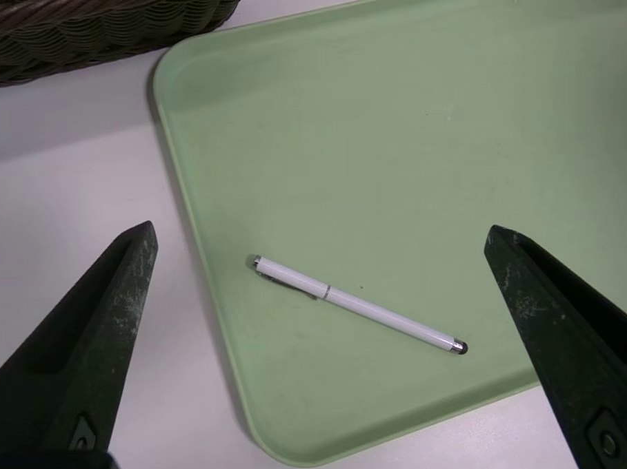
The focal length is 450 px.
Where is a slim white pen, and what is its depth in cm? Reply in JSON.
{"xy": [276, 273], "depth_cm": 26.1}
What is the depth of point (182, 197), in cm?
27.4
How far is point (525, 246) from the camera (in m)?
0.109
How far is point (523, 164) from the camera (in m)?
0.296
